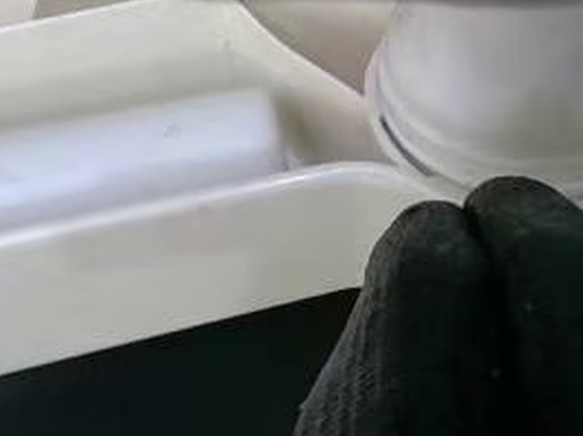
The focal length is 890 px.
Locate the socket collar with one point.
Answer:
(527, 90)

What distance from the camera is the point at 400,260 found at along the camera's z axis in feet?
0.266

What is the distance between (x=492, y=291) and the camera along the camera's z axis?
7.7cm

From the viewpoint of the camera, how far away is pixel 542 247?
0.076m

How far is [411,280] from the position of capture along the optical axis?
7.7 centimetres

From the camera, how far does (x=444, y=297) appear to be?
74 millimetres

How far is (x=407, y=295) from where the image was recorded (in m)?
0.075
